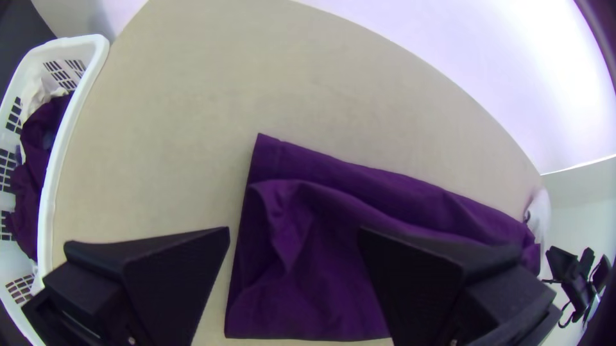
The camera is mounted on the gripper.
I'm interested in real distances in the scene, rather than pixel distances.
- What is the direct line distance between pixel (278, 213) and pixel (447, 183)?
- 0.237 m
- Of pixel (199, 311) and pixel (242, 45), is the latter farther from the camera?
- yep
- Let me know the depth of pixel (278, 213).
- 0.177 m
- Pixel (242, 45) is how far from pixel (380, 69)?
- 0.178 m
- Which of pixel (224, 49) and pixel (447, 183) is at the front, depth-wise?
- pixel (224, 49)
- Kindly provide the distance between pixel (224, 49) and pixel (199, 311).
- 0.248 m
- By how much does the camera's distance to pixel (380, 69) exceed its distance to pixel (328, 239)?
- 0.070 m
